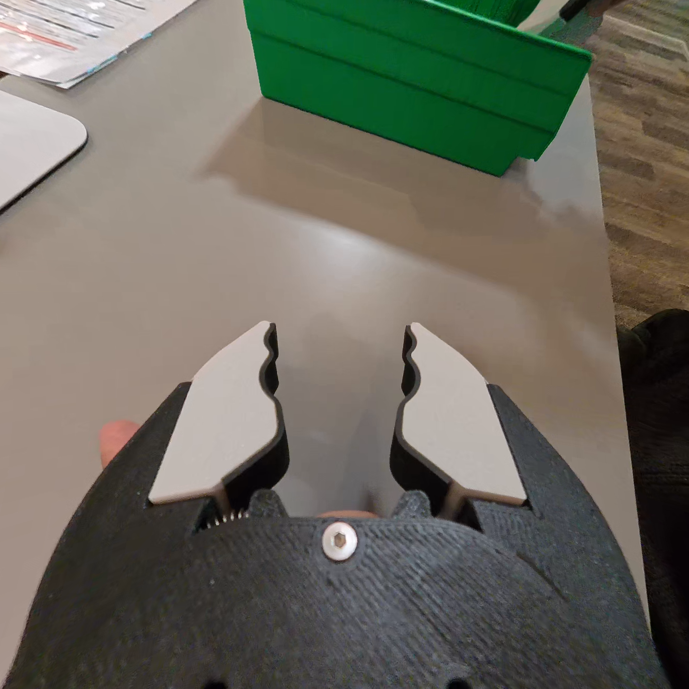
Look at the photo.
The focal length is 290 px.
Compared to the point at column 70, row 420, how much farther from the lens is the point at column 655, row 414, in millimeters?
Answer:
74 mm
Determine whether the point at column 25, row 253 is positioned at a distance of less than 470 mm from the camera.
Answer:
yes
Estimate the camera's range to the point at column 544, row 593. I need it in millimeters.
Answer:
44 mm
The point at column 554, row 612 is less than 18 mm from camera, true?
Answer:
no
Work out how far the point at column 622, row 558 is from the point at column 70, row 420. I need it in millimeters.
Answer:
227 mm
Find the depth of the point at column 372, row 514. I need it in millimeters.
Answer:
159 mm
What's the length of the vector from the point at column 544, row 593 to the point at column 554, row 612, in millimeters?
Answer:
2 mm
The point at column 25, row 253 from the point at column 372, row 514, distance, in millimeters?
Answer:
280 mm
